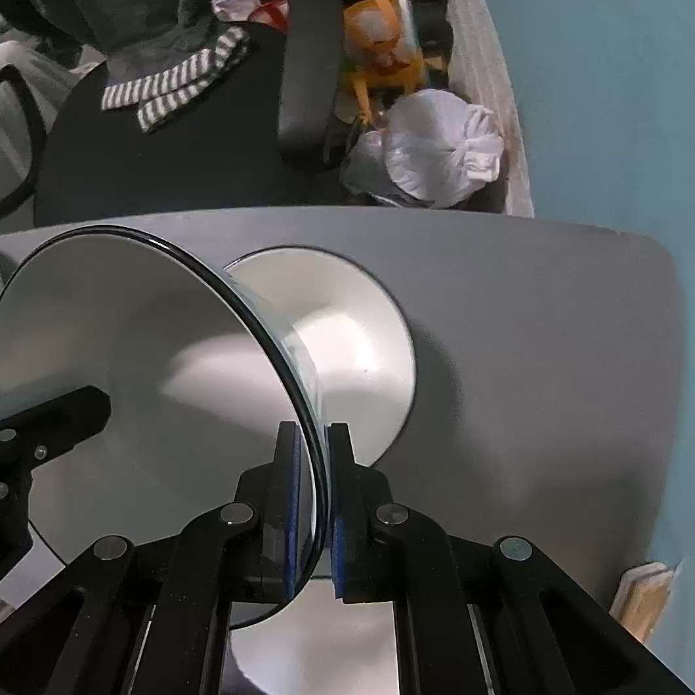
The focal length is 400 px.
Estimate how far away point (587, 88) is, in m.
0.25
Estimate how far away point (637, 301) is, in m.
0.18
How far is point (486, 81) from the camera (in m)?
0.54
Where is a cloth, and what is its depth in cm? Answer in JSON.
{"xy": [159, 94], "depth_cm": 45.2}
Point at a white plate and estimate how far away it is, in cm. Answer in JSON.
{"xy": [341, 314], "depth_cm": 17.9}
